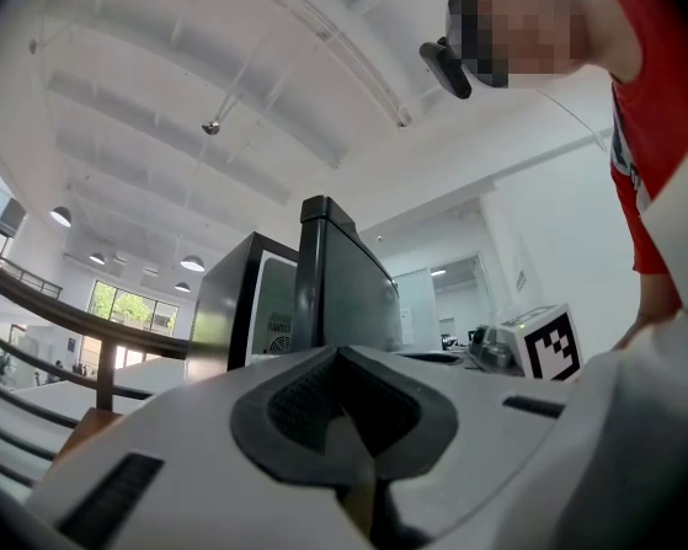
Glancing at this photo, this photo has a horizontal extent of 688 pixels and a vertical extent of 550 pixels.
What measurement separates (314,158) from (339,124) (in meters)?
0.635

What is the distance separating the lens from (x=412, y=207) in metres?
1.600

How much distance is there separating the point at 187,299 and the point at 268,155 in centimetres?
615.0

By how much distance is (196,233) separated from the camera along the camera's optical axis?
13.528 ft

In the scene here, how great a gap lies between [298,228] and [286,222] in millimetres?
618

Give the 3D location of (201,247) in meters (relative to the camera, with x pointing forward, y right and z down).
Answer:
(4.593, -4.188, -0.726)

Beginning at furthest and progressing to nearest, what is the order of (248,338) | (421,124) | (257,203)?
(257,203) → (421,124) → (248,338)

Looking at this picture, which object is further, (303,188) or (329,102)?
(303,188)

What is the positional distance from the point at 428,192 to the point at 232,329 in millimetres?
1793

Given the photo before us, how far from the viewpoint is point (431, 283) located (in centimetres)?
337.6

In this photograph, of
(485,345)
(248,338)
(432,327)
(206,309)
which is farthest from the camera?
(432,327)

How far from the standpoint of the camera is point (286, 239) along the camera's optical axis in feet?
10.439

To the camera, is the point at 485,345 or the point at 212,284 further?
the point at 212,284

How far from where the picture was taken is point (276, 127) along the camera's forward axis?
6.315 feet

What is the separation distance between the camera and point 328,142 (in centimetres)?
238.3

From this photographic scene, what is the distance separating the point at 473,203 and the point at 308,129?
308.9 cm

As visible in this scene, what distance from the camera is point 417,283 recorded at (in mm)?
3567

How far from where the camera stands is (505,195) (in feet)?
3.570

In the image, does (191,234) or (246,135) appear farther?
(191,234)

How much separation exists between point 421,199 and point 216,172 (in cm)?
346.9

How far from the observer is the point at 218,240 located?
4.562 metres

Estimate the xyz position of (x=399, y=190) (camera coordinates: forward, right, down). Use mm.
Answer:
(1751, 575, -865)

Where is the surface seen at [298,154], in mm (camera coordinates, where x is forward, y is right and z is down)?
(2592, -733, -1946)
